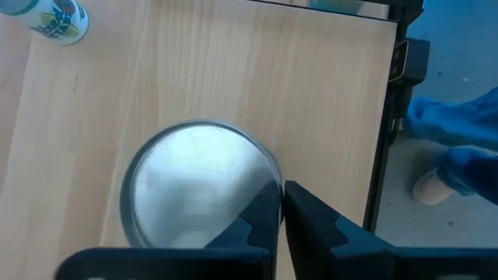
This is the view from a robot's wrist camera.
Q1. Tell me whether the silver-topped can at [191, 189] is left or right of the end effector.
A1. Left.

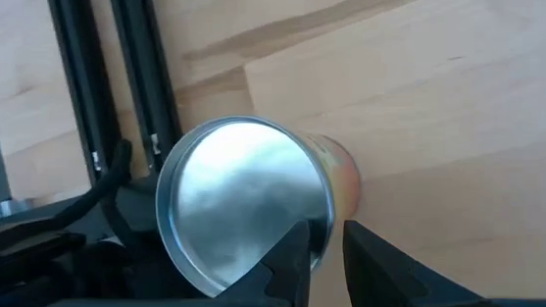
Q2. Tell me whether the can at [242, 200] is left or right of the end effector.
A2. Left.

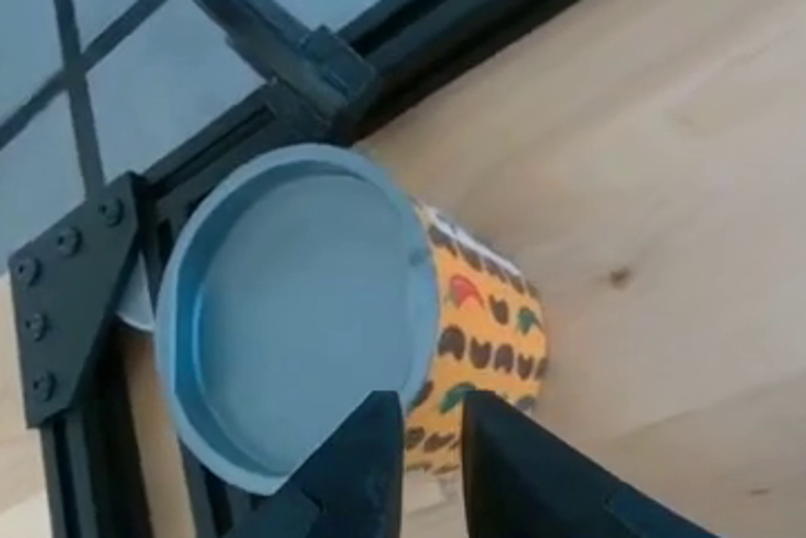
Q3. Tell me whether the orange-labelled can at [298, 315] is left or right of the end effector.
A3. Left.

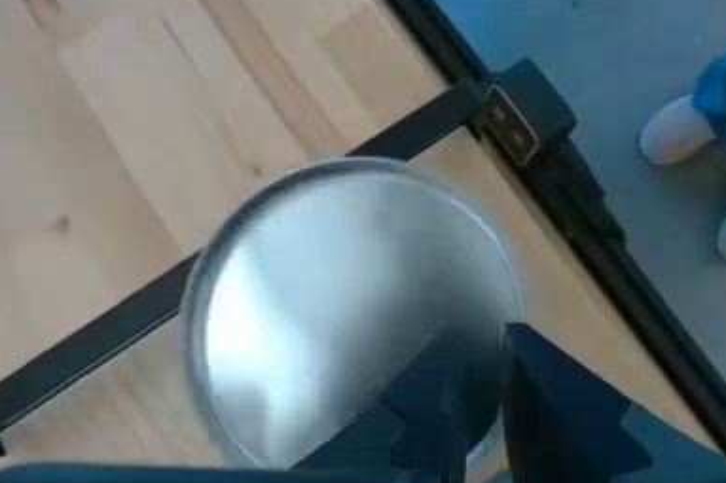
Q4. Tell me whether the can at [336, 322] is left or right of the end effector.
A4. Left.

